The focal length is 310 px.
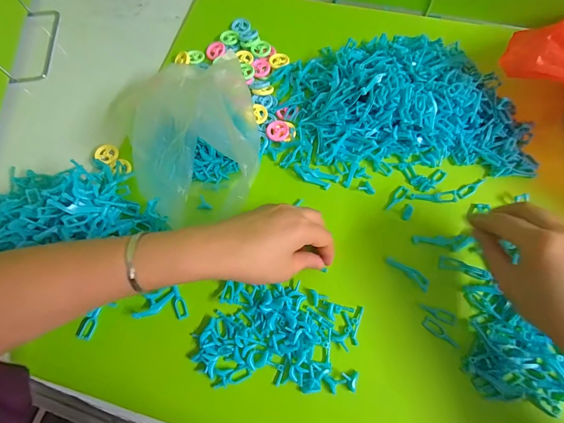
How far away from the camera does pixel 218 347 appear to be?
12.59 inches

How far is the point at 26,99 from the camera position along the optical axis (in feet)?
1.446

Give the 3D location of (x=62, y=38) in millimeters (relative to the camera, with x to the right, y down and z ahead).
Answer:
(-344, -270, 485)

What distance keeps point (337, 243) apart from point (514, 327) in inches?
7.50

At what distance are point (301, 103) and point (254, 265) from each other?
0.244 m

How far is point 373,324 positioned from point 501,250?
0.155m

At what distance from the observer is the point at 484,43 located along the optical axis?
0.451 metres

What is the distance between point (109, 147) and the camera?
409 mm

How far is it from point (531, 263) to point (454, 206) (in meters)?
0.124

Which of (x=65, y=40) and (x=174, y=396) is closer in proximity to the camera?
(x=174, y=396)

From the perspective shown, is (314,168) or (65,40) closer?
(314,168)

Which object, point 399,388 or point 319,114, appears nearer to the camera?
point 399,388

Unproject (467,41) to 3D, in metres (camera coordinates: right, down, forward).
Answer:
(0.275, -0.252, 0.459)

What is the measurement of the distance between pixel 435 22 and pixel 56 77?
57.4 centimetres

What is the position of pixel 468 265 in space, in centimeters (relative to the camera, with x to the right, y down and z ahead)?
(20.3, 5.9, 33.7)

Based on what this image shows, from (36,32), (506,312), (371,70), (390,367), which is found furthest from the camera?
(36,32)

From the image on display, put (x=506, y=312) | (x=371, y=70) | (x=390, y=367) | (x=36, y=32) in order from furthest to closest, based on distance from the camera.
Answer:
(x=36, y=32) → (x=371, y=70) → (x=390, y=367) → (x=506, y=312)

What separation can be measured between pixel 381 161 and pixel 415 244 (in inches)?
4.28

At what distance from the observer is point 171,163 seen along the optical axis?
1.026ft

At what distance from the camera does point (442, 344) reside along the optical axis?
12.98 inches

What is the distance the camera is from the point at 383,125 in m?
0.380

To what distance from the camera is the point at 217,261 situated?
0.268m

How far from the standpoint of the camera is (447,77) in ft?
1.211
